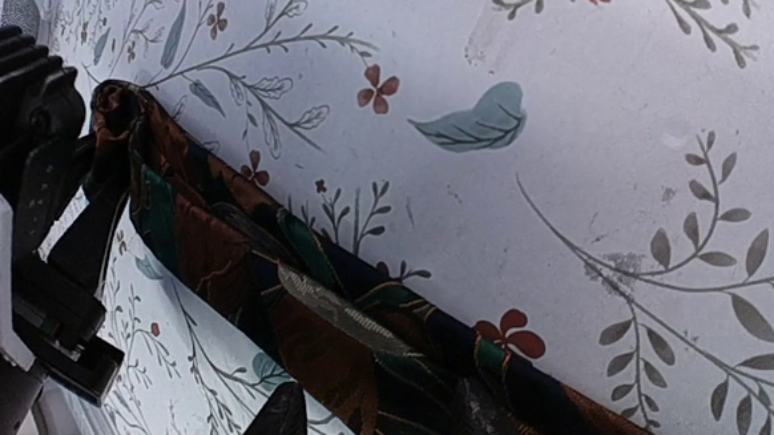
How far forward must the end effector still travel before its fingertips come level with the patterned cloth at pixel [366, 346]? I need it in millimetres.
14 millimetres
